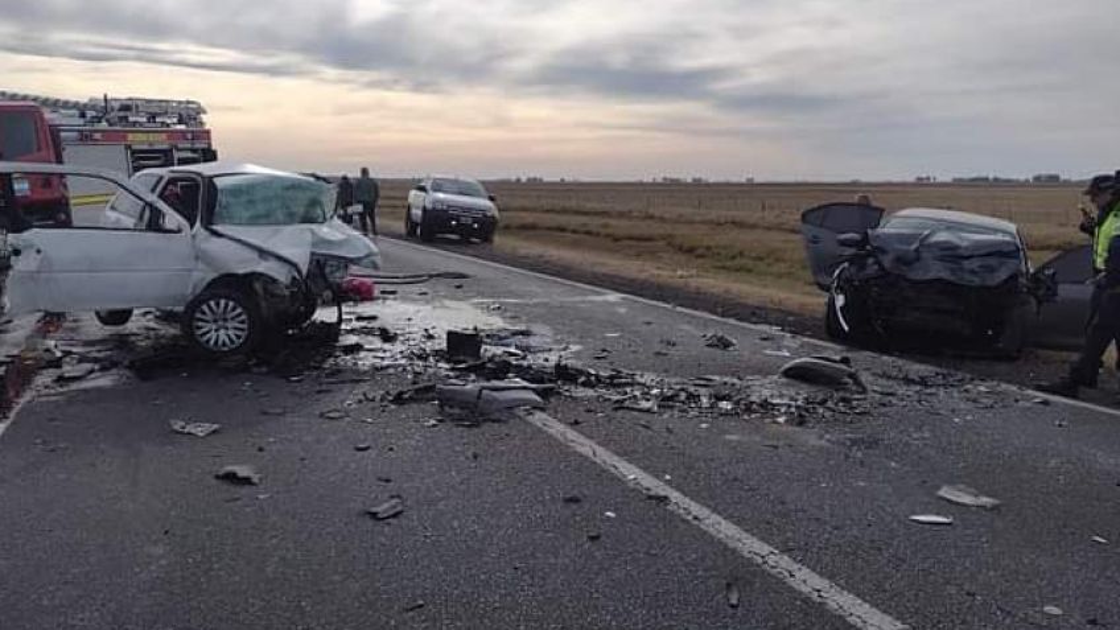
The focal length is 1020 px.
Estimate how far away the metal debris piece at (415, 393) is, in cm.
779.9
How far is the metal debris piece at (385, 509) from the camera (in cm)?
508.6
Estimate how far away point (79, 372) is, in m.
8.633
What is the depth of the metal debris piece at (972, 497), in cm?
546.9
